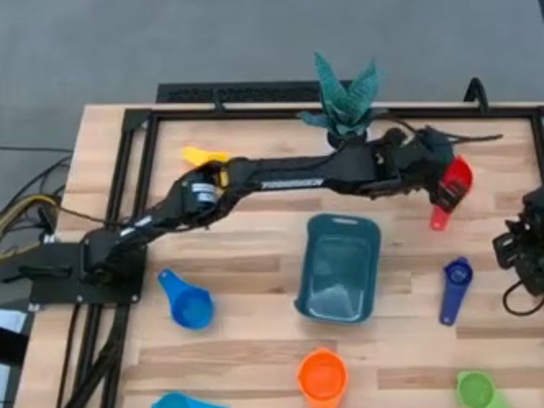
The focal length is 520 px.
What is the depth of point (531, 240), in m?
0.846
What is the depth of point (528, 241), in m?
0.845
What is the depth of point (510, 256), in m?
0.834
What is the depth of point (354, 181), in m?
0.778
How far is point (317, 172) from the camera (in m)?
0.781
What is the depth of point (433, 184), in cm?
92.0
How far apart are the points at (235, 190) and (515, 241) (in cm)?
44.4
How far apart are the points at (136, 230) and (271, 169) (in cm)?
26.7
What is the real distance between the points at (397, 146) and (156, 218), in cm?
43.1
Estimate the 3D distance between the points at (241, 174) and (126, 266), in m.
0.331
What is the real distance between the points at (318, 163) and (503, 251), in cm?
32.5
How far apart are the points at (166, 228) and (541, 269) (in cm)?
57.0
